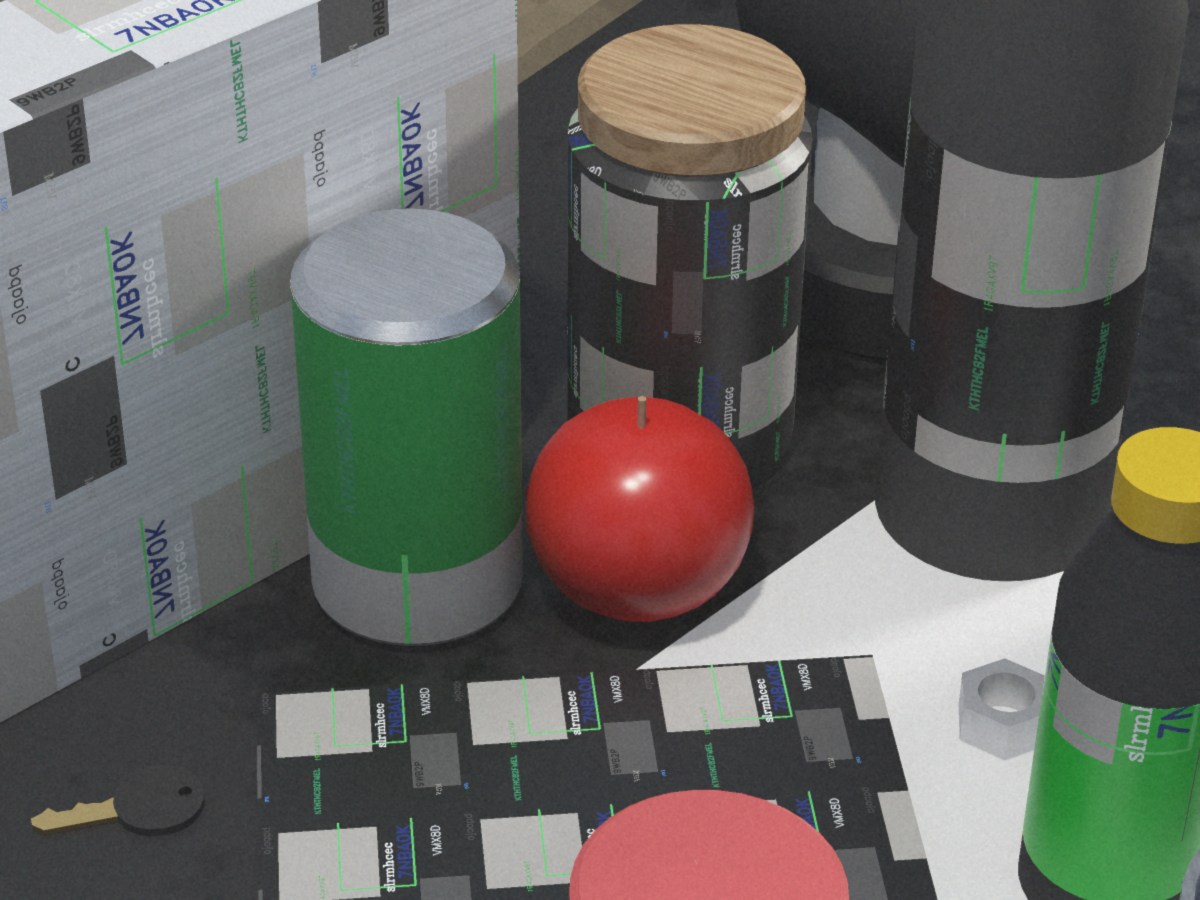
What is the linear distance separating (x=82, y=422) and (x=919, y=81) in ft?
0.85

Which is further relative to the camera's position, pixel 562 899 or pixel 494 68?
pixel 494 68

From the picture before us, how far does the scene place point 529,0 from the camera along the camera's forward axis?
9.882 ft

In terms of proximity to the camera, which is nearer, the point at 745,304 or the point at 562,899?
the point at 562,899

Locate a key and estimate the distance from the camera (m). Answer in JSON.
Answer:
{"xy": [137, 804], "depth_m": 0.801}

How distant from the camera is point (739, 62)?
866 millimetres

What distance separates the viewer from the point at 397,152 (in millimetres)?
833

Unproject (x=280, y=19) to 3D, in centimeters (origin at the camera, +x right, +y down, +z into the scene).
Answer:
(-8.8, -11.9, 77.5)

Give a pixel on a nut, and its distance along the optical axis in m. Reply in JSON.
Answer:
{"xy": [995, 723], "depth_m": 0.814}

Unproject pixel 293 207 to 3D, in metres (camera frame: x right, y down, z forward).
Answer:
(-0.089, -0.070, 0.814)

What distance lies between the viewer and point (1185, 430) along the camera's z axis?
704 mm

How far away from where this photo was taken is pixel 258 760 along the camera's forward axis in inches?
31.40

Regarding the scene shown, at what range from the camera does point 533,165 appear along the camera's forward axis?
1.08m

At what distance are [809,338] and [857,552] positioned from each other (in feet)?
0.38

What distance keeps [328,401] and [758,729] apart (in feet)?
0.51

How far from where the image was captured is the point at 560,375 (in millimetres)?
969

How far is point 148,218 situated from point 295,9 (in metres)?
0.07

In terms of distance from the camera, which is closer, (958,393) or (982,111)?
(982,111)

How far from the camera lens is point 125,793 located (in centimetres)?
80.4
